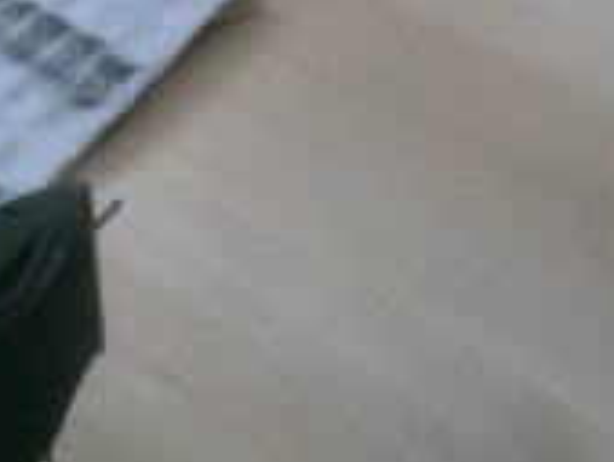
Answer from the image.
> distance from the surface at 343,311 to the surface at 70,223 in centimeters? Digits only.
6.1
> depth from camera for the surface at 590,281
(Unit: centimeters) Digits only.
13.8
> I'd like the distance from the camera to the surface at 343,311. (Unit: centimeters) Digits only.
13.8
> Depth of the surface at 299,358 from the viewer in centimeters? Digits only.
13.5
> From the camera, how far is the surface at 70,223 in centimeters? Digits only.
9.0
